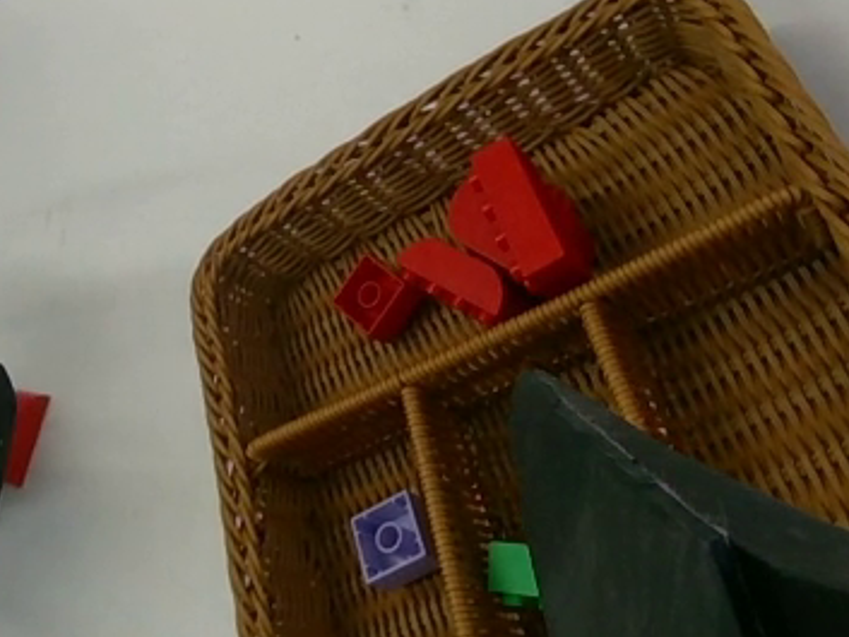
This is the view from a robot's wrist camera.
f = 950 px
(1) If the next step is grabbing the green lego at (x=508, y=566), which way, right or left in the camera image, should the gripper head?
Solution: right
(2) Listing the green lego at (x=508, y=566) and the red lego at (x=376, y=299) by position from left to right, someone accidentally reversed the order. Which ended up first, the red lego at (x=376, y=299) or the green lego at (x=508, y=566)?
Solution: the green lego
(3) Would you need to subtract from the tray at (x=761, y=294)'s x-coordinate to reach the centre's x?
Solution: yes
